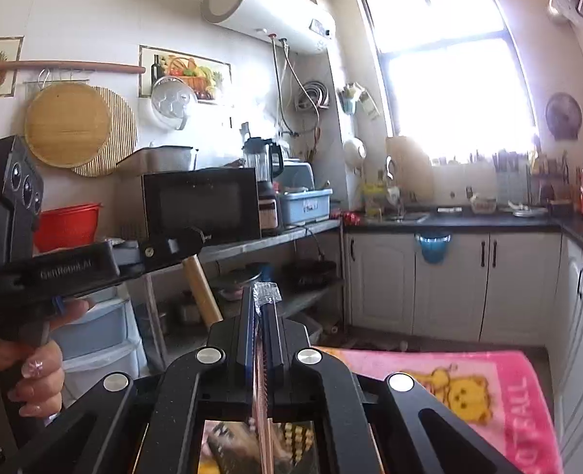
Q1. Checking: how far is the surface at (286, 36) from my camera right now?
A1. 1.5 m

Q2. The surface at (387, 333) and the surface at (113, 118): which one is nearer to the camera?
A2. the surface at (113, 118)

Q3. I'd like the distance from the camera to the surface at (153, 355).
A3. 0.9 m

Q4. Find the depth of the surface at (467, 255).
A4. 1.3 m

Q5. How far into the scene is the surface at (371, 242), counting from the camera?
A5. 1.6 m

